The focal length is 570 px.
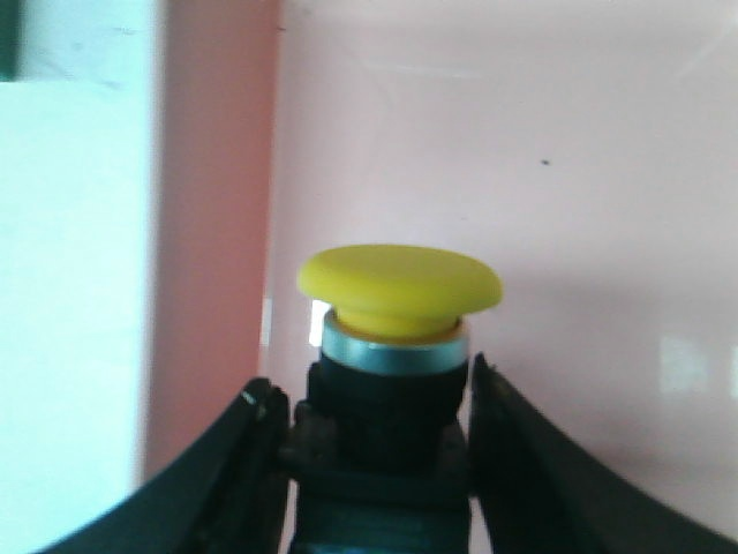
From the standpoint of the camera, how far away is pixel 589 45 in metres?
0.26

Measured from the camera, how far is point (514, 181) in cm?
26.6

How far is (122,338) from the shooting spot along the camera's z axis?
287 millimetres

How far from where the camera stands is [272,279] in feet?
0.91

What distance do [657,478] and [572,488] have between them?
215mm

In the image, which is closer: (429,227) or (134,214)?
(429,227)

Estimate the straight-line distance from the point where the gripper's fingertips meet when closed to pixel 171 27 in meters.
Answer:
0.14

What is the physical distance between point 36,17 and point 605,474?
0.34 meters

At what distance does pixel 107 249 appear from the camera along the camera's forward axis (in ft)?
0.95

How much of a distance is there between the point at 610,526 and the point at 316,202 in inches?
8.89

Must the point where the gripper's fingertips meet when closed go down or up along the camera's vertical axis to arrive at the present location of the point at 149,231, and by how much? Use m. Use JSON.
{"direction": "up", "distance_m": 0.042}

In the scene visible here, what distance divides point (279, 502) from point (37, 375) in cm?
27.1

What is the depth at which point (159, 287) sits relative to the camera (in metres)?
0.18

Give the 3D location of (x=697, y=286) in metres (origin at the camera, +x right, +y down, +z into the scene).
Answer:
(0.147, 0.010, 0.253)

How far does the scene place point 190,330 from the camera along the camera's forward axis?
0.676 feet

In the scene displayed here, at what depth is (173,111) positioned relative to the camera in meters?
0.19

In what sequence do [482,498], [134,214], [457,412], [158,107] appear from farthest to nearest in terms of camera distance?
1. [134,214]
2. [158,107]
3. [457,412]
4. [482,498]

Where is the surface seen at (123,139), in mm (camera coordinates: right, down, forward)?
(-123, -64, 292)

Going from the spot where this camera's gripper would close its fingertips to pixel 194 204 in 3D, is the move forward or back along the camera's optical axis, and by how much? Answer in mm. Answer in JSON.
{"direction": "forward", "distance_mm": 86}

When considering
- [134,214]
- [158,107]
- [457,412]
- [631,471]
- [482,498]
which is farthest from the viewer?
[134,214]

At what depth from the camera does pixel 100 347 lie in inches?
11.36

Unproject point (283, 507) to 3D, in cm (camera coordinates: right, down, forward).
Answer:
(-1.0, 3.0, 7.1)

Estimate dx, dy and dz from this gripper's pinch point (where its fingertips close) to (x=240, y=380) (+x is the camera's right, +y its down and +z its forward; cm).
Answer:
(-5.9, 2.0, 13.7)

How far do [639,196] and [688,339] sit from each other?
0.07 meters

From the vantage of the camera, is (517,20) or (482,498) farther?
(517,20)

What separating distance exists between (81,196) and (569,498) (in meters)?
0.29

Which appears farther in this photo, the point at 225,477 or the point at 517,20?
the point at 517,20
